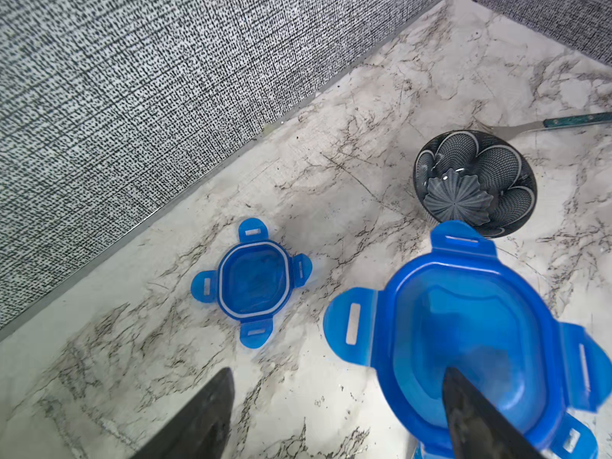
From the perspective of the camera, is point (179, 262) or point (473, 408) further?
point (179, 262)

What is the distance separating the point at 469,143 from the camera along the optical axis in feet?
0.822

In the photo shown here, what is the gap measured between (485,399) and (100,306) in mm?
343

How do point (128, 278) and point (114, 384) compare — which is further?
point (128, 278)

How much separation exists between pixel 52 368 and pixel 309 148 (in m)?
0.337

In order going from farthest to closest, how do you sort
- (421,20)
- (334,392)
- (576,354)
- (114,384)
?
(421,20)
(114,384)
(334,392)
(576,354)

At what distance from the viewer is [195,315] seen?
273 mm

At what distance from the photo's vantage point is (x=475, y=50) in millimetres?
361

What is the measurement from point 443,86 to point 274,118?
0.783 feet

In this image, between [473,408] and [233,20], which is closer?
[473,408]

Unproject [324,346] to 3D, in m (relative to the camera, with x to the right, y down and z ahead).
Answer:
(0.019, 0.104, 0.243)

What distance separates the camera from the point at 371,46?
38.9 centimetres

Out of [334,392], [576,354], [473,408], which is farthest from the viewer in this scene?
[334,392]

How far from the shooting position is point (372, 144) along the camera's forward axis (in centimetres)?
32.2

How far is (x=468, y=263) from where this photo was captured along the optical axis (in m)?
0.117

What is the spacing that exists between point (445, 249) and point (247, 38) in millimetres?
308

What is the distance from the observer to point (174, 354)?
260 millimetres

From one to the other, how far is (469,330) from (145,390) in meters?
0.280

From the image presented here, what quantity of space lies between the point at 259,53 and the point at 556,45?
426 millimetres

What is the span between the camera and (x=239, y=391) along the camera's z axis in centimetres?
24.0

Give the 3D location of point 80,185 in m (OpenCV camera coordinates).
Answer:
(-0.231, -0.042, 0.293)

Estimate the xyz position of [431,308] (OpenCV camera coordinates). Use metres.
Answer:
(0.057, 0.034, 0.111)

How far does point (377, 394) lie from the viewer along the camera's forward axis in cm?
22.2
